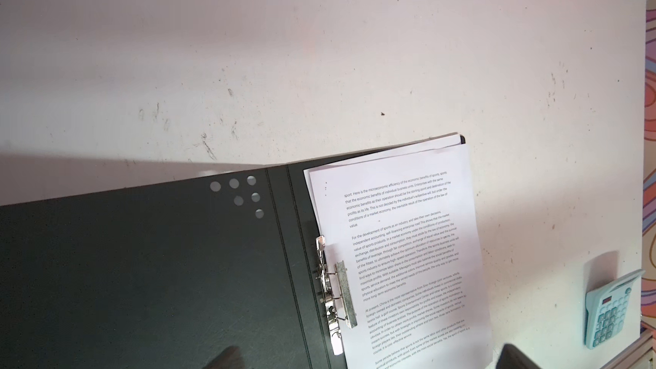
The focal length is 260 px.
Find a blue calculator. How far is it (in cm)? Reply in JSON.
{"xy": [606, 302], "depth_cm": 47.8}
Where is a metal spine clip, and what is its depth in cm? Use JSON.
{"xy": [337, 313], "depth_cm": 28.8}
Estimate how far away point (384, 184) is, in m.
0.30
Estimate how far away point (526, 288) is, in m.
0.42
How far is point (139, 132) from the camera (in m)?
0.21
